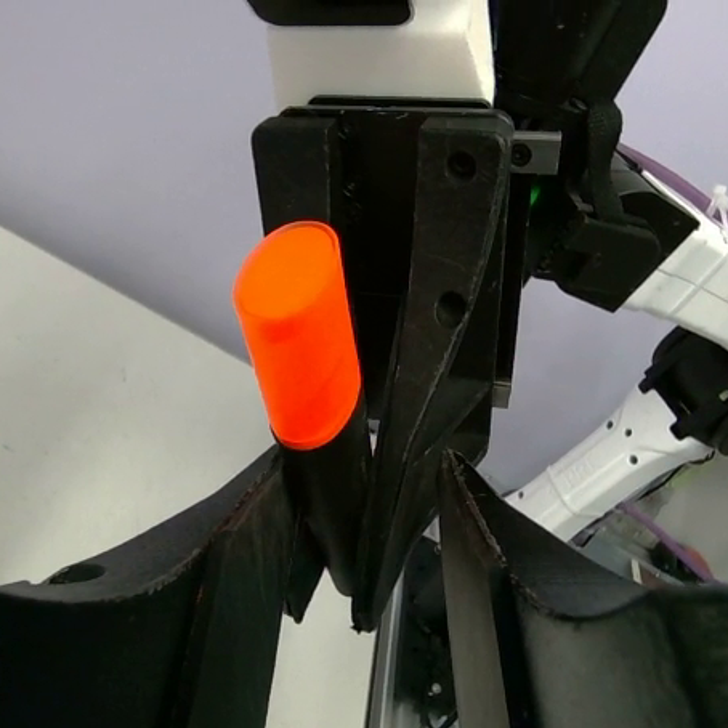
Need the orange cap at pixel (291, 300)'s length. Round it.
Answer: 4 cm, roughly.
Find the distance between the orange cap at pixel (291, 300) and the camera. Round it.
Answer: Roughly 10 cm from the viewpoint.
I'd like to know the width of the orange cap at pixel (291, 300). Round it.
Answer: I'd say 2 cm.
